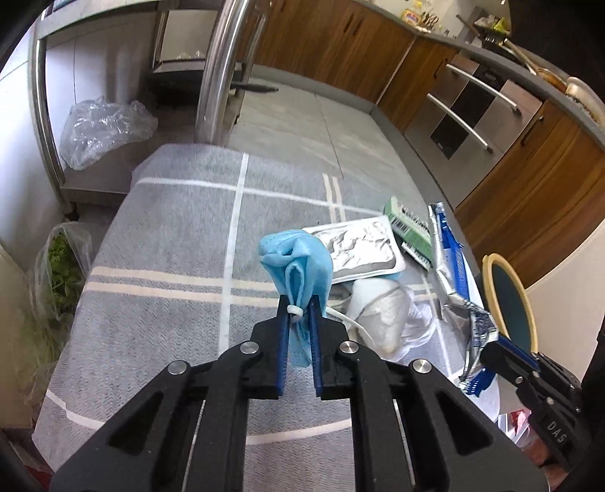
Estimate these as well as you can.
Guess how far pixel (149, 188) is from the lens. ~20.9 centimetres.
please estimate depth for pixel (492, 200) ~58.2 centimetres.
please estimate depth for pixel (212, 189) ~23.9 centimetres.
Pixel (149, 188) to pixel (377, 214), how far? ~29.9 centimetres.
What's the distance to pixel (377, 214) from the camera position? ~32.2 centimetres.
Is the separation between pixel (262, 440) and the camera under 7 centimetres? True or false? False.
